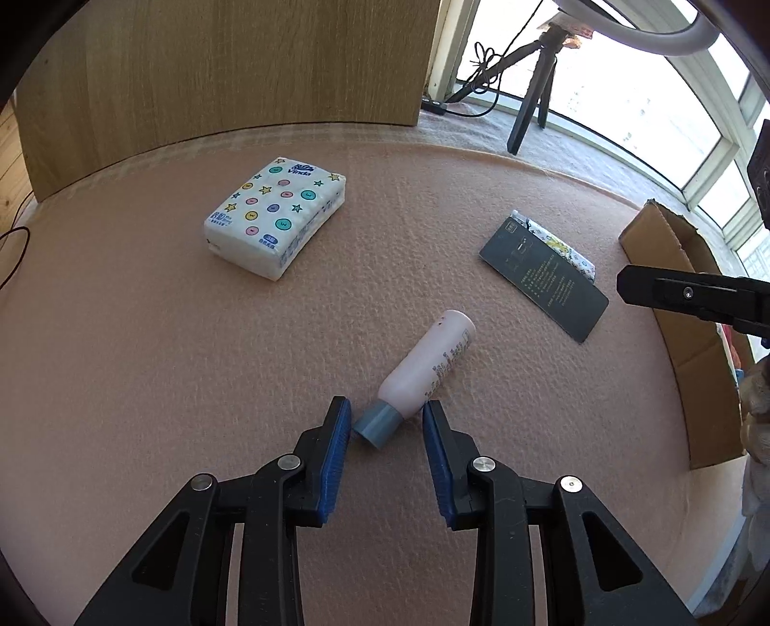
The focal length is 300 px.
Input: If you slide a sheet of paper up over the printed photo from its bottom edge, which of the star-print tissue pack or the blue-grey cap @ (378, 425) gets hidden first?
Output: the blue-grey cap
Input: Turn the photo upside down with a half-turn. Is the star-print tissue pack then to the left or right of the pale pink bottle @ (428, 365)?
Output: right
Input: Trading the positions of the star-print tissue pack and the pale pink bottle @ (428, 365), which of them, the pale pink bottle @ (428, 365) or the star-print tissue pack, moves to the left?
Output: the pale pink bottle
